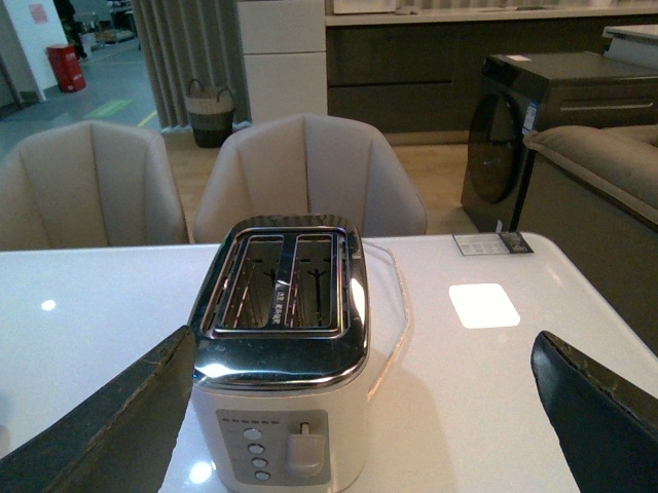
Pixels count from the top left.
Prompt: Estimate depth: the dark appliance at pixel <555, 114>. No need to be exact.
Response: About 1581 millimeters.

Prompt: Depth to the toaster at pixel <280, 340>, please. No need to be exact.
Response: About 311 millimeters.

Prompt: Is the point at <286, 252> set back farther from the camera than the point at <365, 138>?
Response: No.

